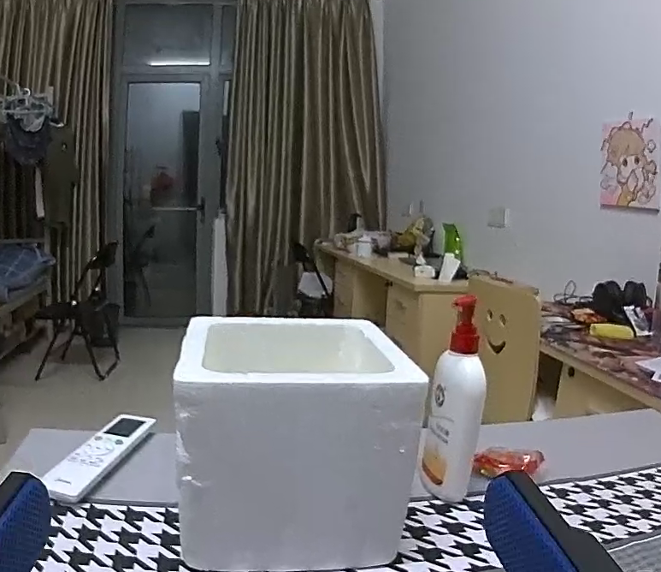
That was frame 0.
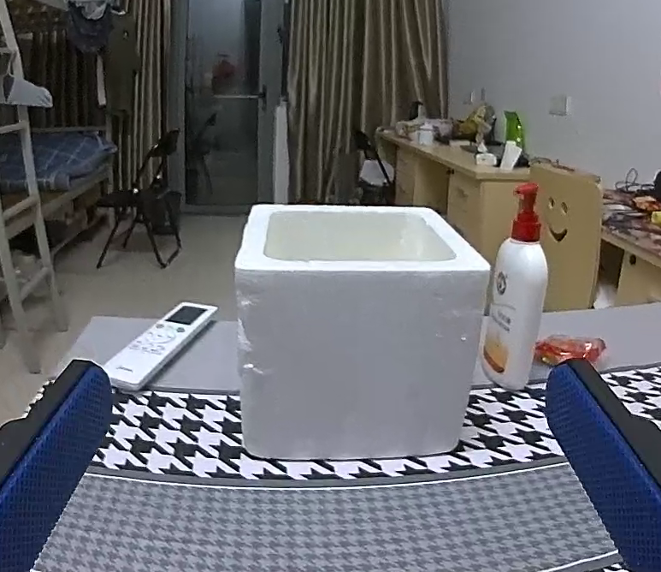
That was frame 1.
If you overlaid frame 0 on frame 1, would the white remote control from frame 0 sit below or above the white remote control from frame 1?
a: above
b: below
b
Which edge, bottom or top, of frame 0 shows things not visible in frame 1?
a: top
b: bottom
a
